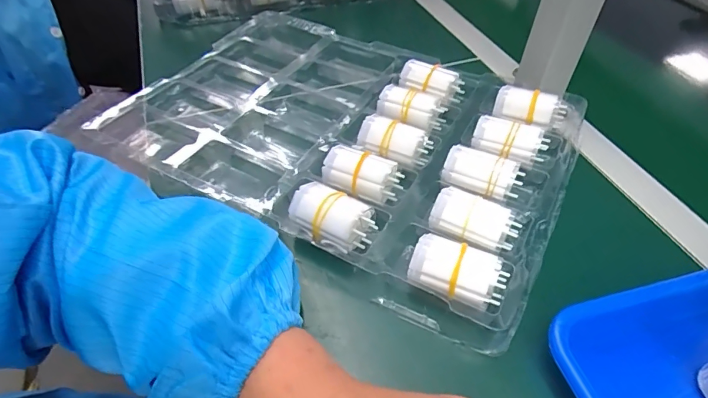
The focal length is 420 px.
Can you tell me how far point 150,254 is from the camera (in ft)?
0.759

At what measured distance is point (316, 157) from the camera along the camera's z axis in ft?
1.301

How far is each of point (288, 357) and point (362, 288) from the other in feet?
0.354

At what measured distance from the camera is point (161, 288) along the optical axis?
0.757ft

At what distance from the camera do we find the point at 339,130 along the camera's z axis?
1.341ft

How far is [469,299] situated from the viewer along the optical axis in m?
0.280

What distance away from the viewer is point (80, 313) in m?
0.235

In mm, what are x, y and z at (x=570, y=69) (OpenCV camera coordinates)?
(226, -135, 436)

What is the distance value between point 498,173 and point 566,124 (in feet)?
0.404

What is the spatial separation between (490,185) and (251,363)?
0.231 metres

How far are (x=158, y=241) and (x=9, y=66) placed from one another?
1.041 m

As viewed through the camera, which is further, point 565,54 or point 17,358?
point 565,54

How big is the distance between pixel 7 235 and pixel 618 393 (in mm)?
351

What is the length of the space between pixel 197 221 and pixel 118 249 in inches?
1.74

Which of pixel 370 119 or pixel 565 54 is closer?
pixel 370 119

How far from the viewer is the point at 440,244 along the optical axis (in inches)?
11.43

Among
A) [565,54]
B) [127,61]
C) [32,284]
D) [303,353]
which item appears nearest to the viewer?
[303,353]

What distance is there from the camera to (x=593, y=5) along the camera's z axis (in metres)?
0.392

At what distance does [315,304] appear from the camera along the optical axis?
302mm

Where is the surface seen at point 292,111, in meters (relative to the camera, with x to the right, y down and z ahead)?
(-0.066, -0.093, 0.458)

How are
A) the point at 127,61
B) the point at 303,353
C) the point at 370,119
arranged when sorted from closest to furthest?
the point at 303,353, the point at 370,119, the point at 127,61

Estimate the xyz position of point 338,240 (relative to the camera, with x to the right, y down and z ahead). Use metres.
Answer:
(-0.011, 0.031, 0.314)

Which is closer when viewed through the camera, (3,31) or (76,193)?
(76,193)
